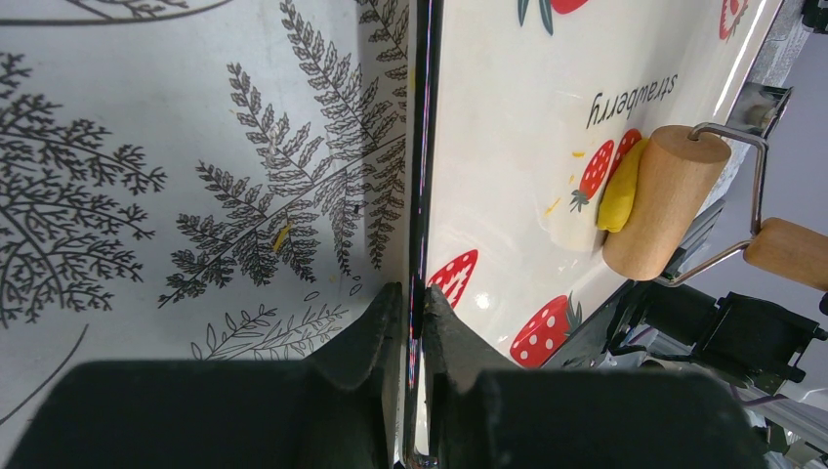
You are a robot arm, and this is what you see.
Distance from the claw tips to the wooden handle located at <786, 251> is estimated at 22.6 centimeters.
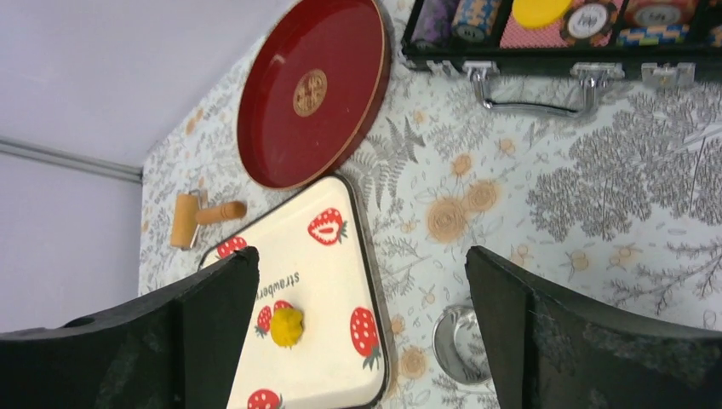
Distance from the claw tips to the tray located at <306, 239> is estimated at 33.6 centimeters.
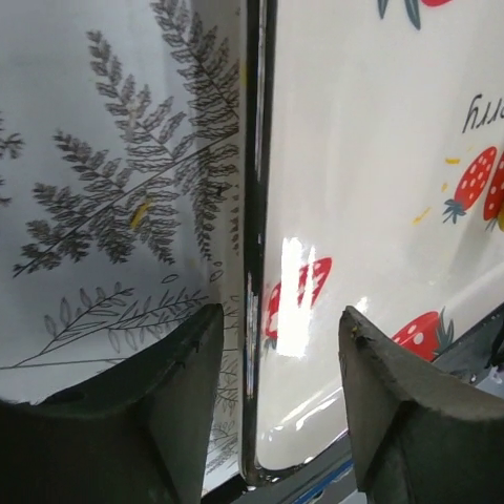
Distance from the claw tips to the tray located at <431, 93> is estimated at 9.8 centimeters.
